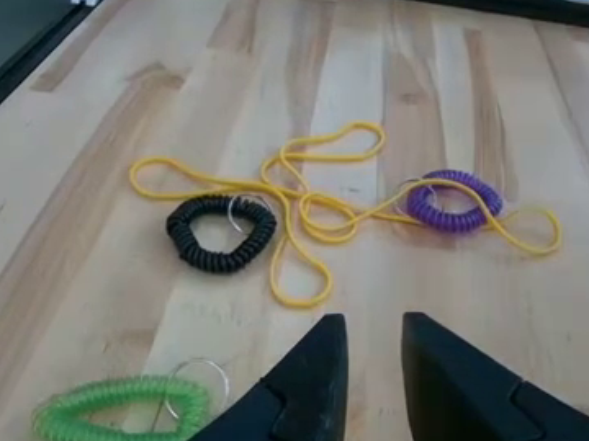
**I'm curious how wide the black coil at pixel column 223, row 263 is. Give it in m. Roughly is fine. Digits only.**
0.05

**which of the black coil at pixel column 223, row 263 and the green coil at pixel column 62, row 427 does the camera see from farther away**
black coil

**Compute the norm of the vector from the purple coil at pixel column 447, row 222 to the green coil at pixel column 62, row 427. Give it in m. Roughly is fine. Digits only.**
0.20

